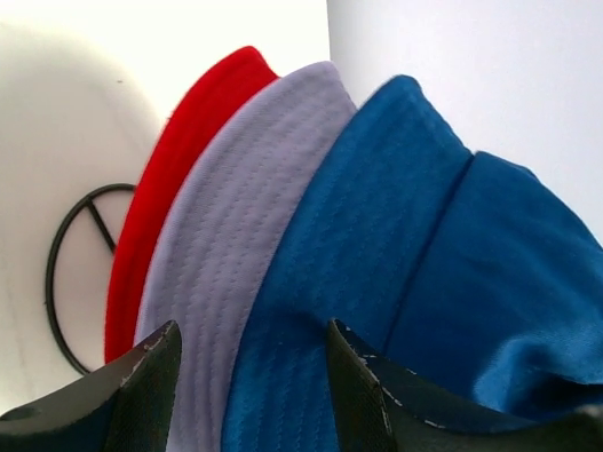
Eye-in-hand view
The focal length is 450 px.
- Going 5 cm along the direction the fingers point: short of the lilac hat @ (230, 275) still?
- No.
- How much left-right adjustment before the fingers are lined up with the lilac hat @ (230, 275)? Report lengths in centimeters.
- Left: 0.7 cm.
